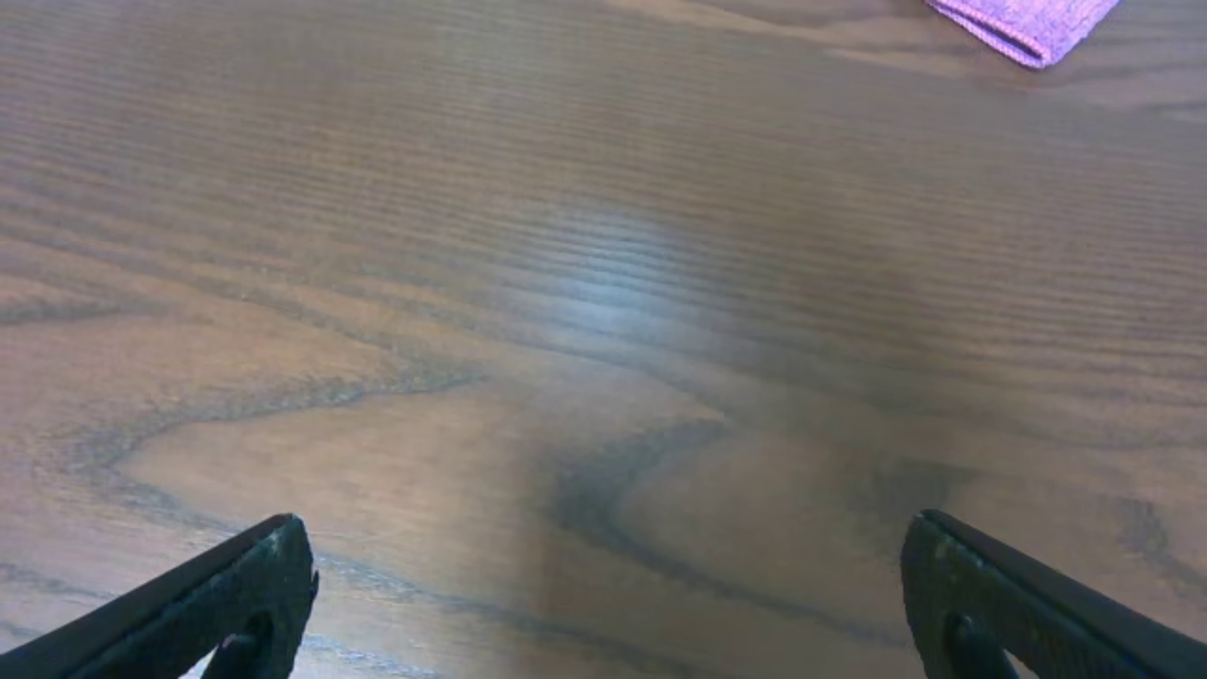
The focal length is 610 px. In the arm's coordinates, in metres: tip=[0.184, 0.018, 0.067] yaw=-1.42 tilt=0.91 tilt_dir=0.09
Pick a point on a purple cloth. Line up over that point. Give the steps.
Purple cloth: pixel (1032, 29)
Spot straight below the gripper: (576, 599)
Offset right in the image ≈ 0.200 m
Offset up in the image ≈ 0.236 m
Image right, in the arm's axes = (cos(yaw), sin(yaw)) = (cos(-1.42), sin(-1.42)) = (0.150, -0.989)
Image up, in the arm's axes = (-sin(yaw), cos(yaw)) = (0.989, 0.150)
Move = offset right · image right + offset up · image up = 0.200 · (0.150, -0.989) + 0.236 · (0.989, 0.150) = (0.263, -0.162) m
Target = tip + move = (0.184, 0.018) + (0.263, -0.162) = (0.447, -0.144) m
Distance to move = √(0.263² + (-0.162)²) = 0.309 m
Lined up to begin with (within 0.02 m)? 0.309 ≥ 0.02, so no
